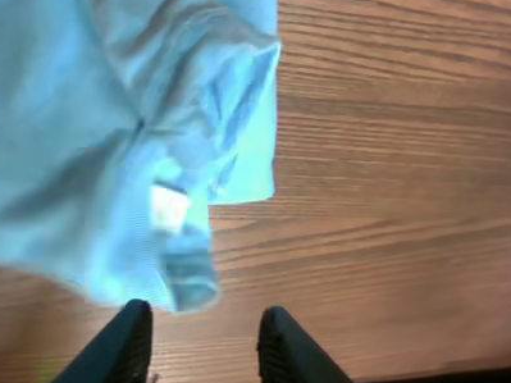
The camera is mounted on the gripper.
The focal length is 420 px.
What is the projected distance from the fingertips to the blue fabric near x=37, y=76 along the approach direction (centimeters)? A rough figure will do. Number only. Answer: 13
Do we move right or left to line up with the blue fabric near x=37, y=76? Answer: left
